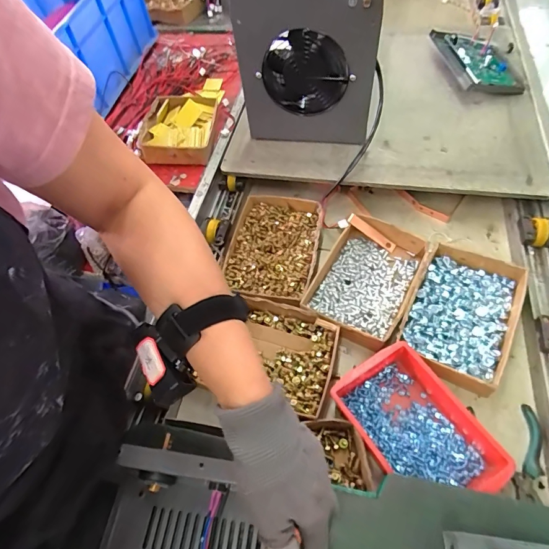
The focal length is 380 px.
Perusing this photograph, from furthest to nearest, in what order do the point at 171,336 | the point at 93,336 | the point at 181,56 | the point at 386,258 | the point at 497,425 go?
the point at 181,56 > the point at 386,258 > the point at 497,425 > the point at 93,336 > the point at 171,336

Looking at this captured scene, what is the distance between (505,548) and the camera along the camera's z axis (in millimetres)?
353

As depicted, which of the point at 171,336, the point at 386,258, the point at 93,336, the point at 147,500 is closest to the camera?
the point at 171,336

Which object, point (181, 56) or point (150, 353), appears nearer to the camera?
point (150, 353)

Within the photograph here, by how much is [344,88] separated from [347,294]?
1.192ft

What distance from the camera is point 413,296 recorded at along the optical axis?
60.4 cm

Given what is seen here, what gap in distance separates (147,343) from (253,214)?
457 mm

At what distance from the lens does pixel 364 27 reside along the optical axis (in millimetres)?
572

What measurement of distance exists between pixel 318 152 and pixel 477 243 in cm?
35.2

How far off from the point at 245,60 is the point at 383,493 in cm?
69.2

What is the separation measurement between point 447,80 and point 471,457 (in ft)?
2.52

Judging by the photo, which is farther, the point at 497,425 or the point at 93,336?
the point at 497,425

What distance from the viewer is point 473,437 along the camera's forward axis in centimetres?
50.4

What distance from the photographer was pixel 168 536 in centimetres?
40.6

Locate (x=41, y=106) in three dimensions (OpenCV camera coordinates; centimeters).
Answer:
(-13.7, -9.9, 22.1)

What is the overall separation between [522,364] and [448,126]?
47.5 centimetres

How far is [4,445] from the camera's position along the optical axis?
208 millimetres

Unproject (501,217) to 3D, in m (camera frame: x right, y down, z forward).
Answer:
(0.429, -0.108, 0.710)

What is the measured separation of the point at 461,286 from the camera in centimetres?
62.4

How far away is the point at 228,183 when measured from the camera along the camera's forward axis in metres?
0.77

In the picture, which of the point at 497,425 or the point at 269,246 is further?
the point at 269,246

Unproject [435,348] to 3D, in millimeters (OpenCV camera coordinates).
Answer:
(239, 110, 560)

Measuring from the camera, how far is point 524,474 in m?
0.48
